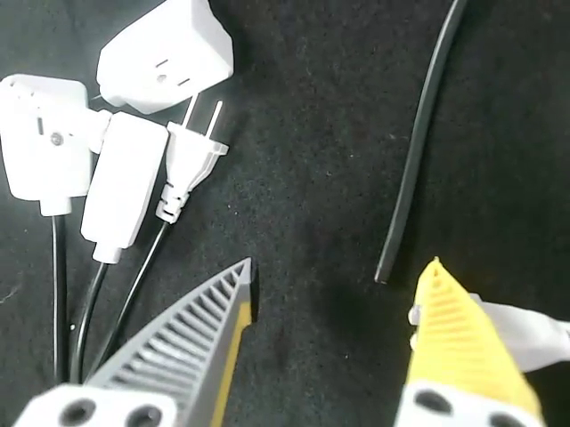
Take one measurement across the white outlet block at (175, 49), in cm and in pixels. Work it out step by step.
Actual span: about 5.7 cm
Endpoints: (99, 89), (221, 26)
Span in the image = sqrt((221 - 99)^2 + (89 - 26)^2) = 137 px
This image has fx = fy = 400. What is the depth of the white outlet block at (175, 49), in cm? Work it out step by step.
Depth = focal length * actual span / span in the image = 400 * 5.7 / 137 = 16.6 cm
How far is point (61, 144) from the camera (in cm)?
16.5
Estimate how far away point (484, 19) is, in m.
0.137
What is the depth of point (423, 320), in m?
0.101
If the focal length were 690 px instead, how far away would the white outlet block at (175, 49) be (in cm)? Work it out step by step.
Depth = focal length * actual span / span in the image = 690 * 5.7 / 137 = 28.7 cm
